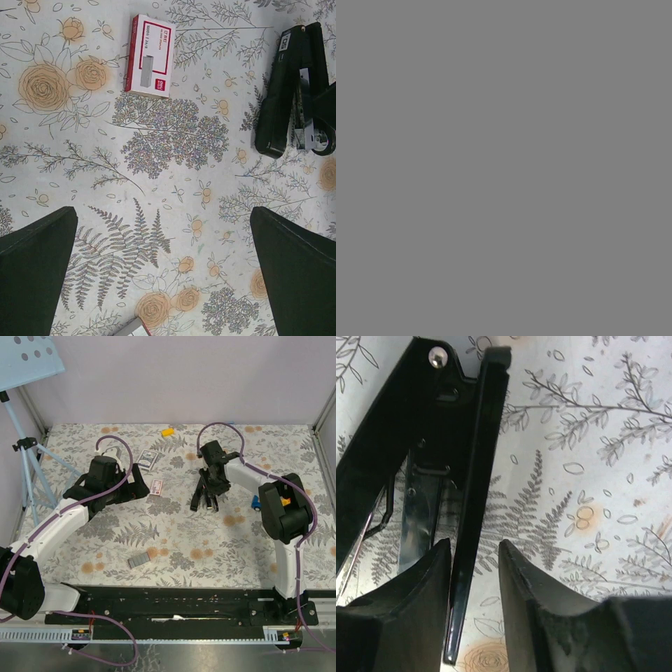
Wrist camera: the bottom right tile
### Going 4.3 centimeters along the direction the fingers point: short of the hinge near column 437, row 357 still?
no

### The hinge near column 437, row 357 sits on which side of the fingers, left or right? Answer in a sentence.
The lateral correction needed for the hinge near column 437, row 357 is to the left.

